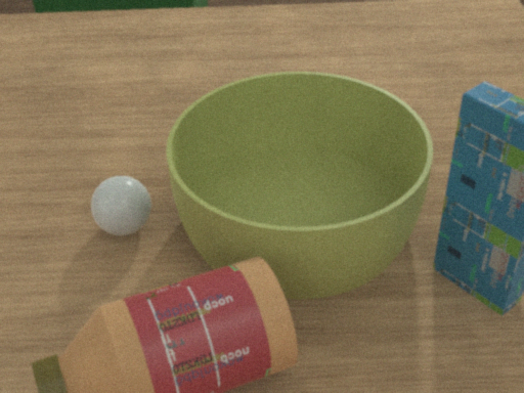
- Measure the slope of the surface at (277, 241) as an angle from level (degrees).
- 89 degrees
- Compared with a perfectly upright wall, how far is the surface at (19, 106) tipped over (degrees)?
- 90 degrees
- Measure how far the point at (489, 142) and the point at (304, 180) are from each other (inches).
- 7 inches
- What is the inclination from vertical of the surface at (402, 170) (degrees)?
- 12 degrees
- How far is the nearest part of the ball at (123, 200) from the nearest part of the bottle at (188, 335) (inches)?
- 3 inches
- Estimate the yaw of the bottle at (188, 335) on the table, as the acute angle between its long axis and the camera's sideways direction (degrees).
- 23 degrees
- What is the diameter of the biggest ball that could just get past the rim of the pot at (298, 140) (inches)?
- 6 inches
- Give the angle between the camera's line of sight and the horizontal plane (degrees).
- 40 degrees
